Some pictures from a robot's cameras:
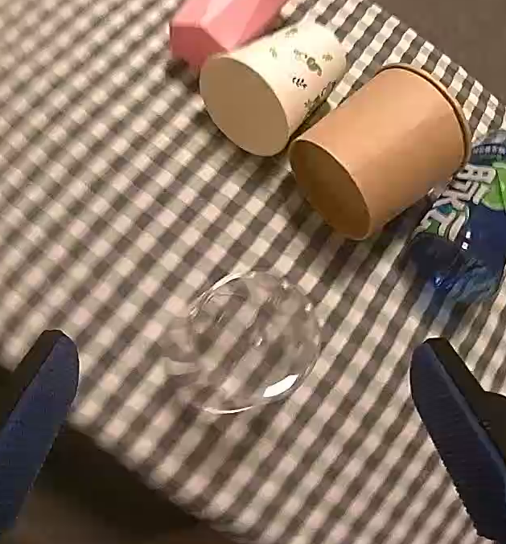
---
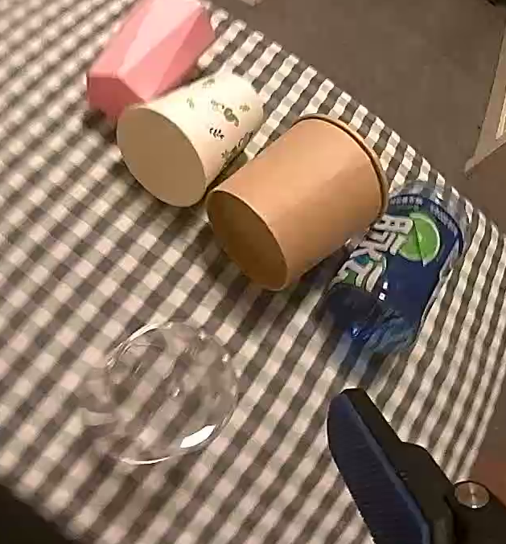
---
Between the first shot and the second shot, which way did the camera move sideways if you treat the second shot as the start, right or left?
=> Left.
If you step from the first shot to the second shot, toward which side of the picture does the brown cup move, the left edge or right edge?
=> Left edge.
